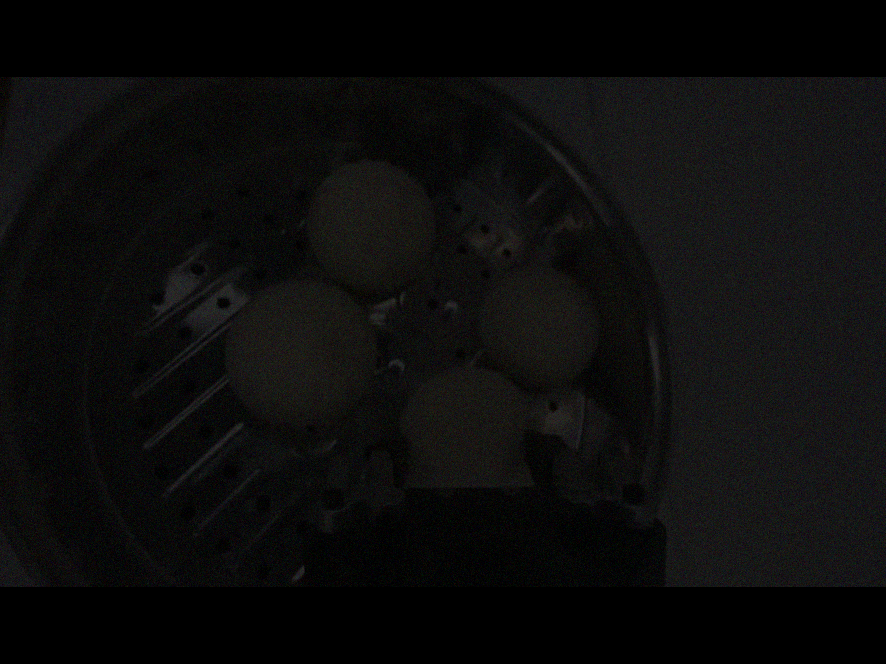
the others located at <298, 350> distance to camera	8.2 inches
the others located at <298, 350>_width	2.8 inches
